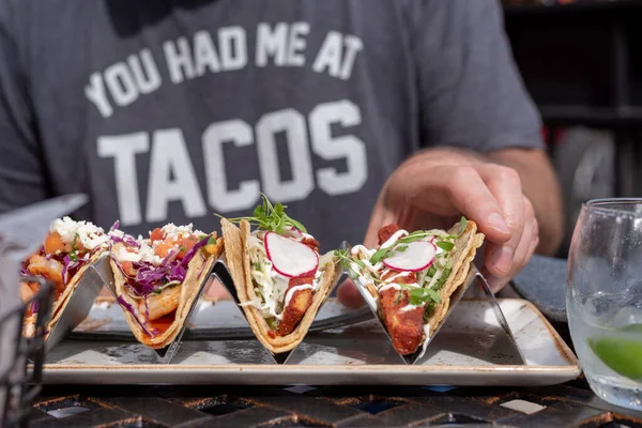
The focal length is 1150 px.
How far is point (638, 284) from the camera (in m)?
0.541
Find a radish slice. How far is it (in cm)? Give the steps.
Position in the image: (290, 256)
Edge pixels: (263, 240), (316, 272)
Apparent size = √((316 − 263)² + (272 − 240)²) = 62 px
Real size ≈ 3.3 cm
Depth = focal length × real size ÷ apparent size = 1150 × 3.3 ÷ 62 = 61.2 cm
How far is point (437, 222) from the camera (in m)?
0.738
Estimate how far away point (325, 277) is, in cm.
60.7
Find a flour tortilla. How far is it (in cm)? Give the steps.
Position in the image: (249, 294)
Edge pixels: (220, 220), (307, 331)
Apparent size = √((307 − 220)² + (331 − 220)²) = 141 px
Real size ≈ 7.3 cm
Depth = focal length × real size ÷ apparent size = 1150 × 7.3 ÷ 141 = 59.5 cm
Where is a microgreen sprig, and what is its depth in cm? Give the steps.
Position in the image: (271, 217)
Edge pixels: (216, 214), (304, 226)
Apparent size = √((304 − 216)² + (226 − 214)²) = 89 px
Real size ≈ 4.8 cm
Depth = focal length × real size ÷ apparent size = 1150 × 4.8 ÷ 89 = 62.0 cm
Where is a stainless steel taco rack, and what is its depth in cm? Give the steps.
Position in the image: (317, 326)
Edge pixels: (63, 314), (506, 323)
Apparent size = √((506 − 63)² + (323 − 314)²) = 443 px
Real size ≈ 24.1 cm
Depth = focal length × real size ÷ apparent size = 1150 × 24.1 ÷ 443 = 62.6 cm
